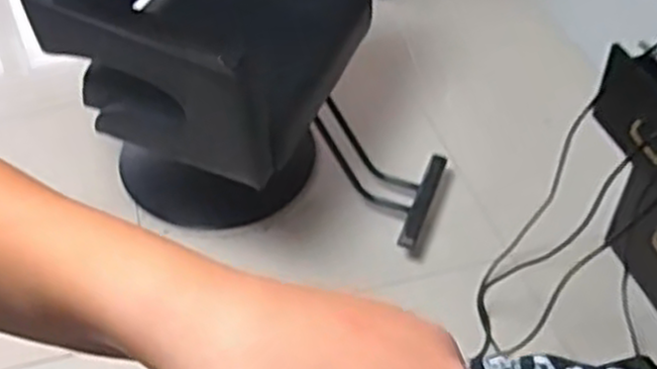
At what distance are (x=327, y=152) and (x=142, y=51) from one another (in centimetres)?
58.4

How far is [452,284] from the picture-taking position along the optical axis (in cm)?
170.7

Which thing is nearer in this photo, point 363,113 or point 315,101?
point 315,101

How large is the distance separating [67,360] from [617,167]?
1.065m

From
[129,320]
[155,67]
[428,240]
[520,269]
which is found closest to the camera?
[129,320]

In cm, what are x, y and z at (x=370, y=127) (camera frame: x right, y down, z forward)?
(10.1, -15.0, 201.6)

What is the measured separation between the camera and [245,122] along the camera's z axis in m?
1.375

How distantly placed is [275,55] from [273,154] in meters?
0.183

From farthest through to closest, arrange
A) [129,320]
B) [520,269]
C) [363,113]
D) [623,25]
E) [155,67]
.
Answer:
[623,25], [363,113], [520,269], [155,67], [129,320]

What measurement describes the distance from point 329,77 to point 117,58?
16.69 inches

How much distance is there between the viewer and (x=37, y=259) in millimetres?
263

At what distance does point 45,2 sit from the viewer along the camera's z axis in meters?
1.313

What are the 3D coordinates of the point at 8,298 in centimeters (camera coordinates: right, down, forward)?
(-12.1, 4.3, 28.3)

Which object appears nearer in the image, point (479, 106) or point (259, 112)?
point (259, 112)

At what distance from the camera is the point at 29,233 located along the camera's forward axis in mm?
270

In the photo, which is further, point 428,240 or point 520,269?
point 428,240

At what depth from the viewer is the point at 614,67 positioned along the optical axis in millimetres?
1300

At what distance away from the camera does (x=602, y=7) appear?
2.471 metres

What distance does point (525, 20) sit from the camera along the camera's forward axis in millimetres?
2152

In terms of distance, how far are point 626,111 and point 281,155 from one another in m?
0.581

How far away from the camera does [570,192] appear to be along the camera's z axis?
142.5cm

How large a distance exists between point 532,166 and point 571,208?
54.1cm

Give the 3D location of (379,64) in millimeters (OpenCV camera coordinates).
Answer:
(133, -329, 2124)
